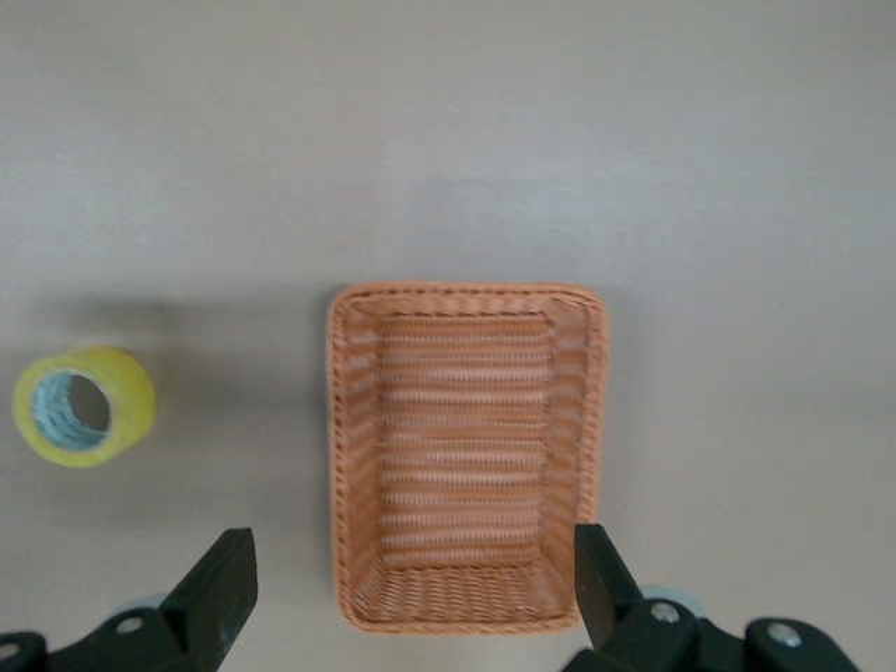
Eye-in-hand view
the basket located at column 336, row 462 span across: 25 cm.
